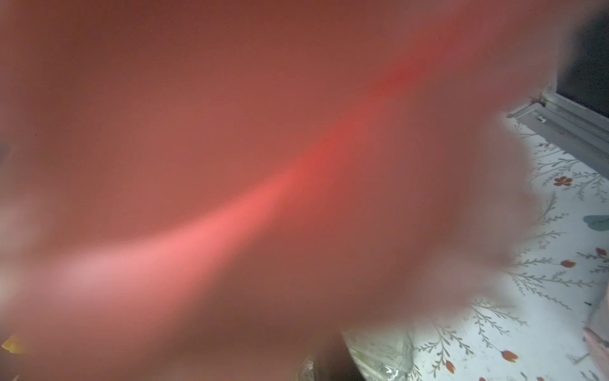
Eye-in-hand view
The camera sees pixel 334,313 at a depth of 139 mm.
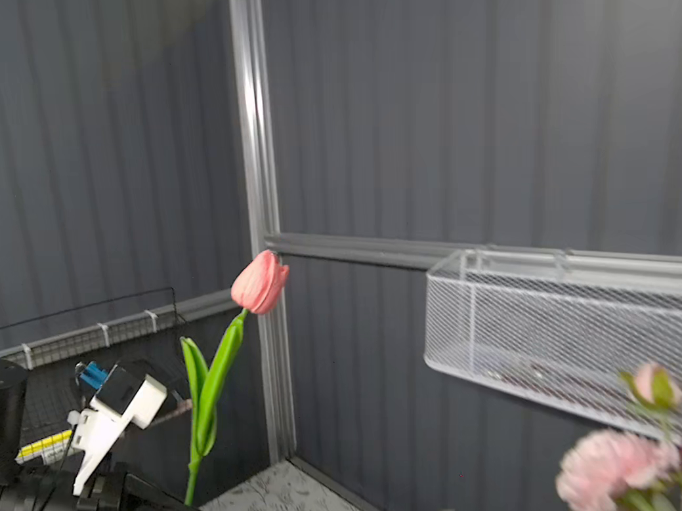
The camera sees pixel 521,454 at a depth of 641 mm.
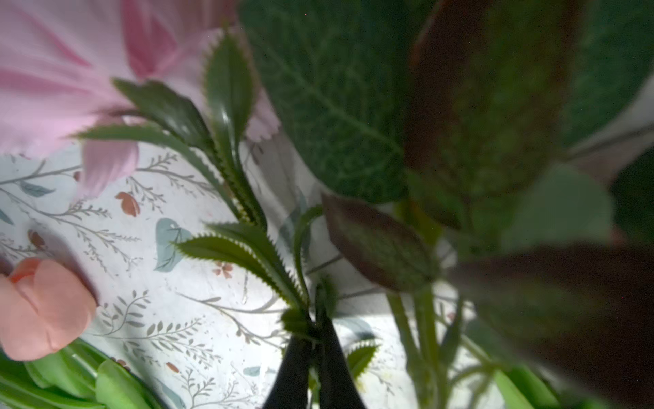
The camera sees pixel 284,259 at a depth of 94 mm.
